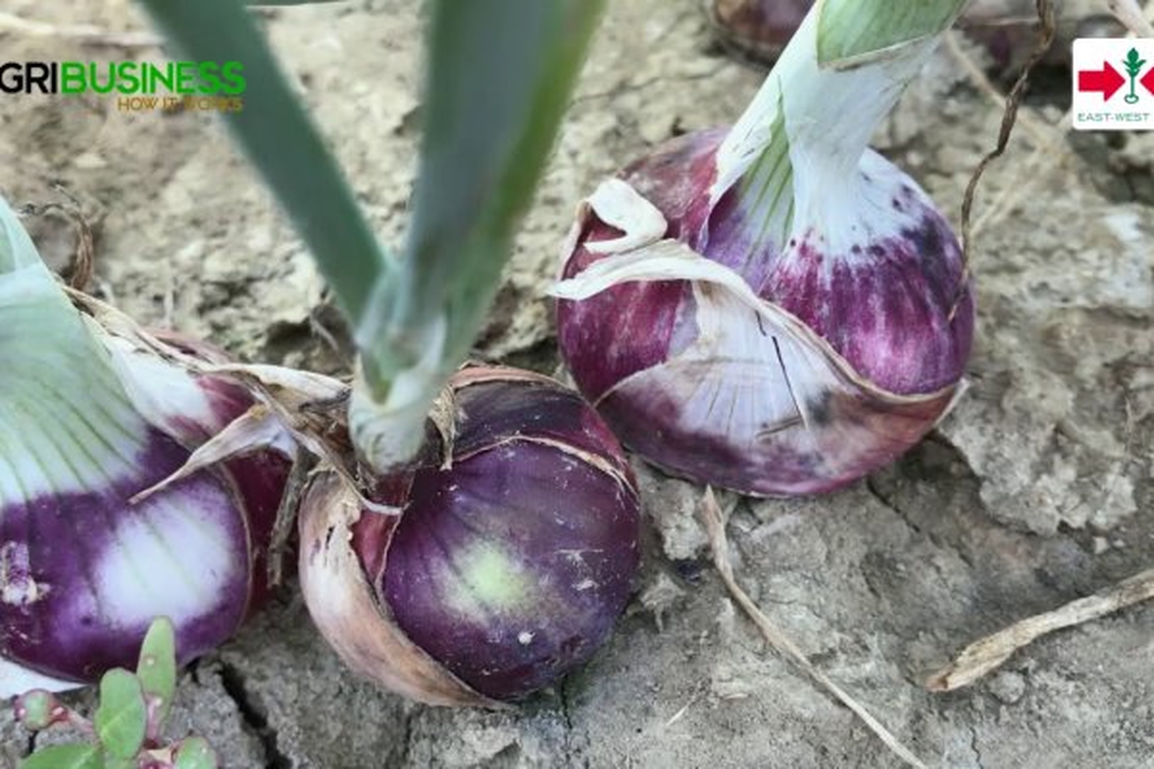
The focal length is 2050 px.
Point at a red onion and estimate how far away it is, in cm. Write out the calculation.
Pixel: (477, 546)
Endpoints: (347, 658), (612, 439)
Size in the image = √((612 - 347)² + (658 - 439)²) = 344 px
Actual size ≈ 6.2 cm
Depth = focal length × actual size / size in the image = 2050 × 6.2 / 344 = 36.9 cm
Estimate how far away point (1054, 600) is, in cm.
42.8
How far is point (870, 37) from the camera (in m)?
0.363
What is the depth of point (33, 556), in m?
0.370
